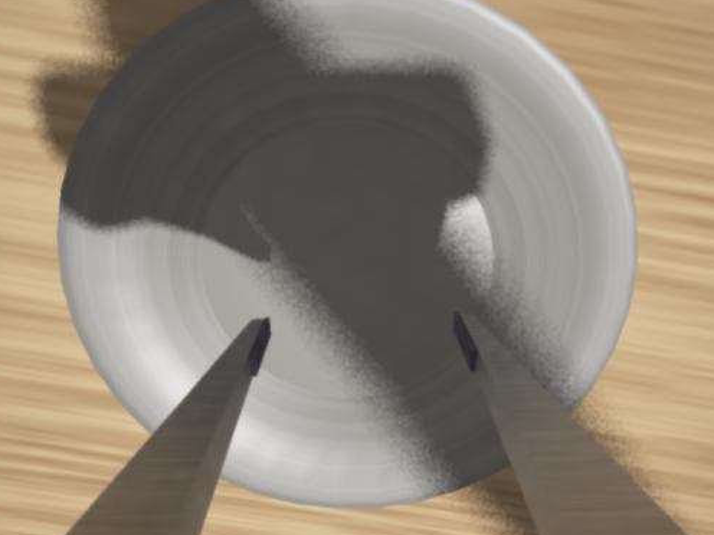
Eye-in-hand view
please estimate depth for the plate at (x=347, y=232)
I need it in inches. 6.4 in
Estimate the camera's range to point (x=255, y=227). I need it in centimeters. 16.4 cm
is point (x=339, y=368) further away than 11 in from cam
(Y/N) N
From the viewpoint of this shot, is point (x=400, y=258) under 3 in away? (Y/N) N
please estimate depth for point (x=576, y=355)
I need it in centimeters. 16.3 cm
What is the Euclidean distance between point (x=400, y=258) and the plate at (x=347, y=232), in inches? 0.8 in
